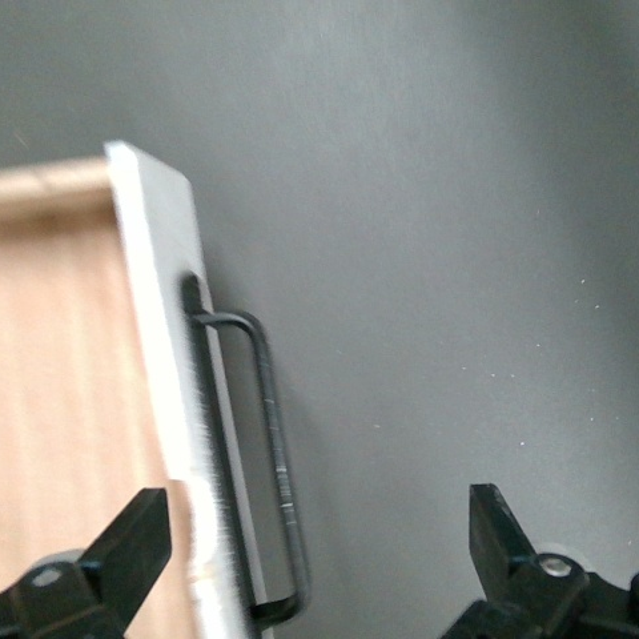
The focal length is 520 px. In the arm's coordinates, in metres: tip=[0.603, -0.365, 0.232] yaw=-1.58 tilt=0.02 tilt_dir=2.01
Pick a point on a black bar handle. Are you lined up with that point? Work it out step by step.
Black bar handle: at (268, 613)
Spot straight below the gripper: (346, 375)
Gap right in the image ≈ -0.036 m
Gap up in the image ≈ -0.092 m
Image right, in the arm's axes = (cos(yaw), sin(yaw)) = (cos(-1.58), sin(-1.58)) = (-0.009, -1.000)
Image up, in the arm's axes = (-sin(yaw), cos(yaw)) = (1.000, -0.009)
Move = gap right * image right + gap up * image up = -0.036 * (-0.009, -1.000) + (-0.092) * (1.000, -0.009) = (-0.092, 0.037) m
Goal = tip + move = (0.603, -0.365) + (-0.092, 0.037) = (0.511, -0.328) m
Length of the move = sqrt((-0.092)^2 + 0.037^2) = 0.099 m
Lined up (within 0.02 m)? 0.099 >= 0.02, so no
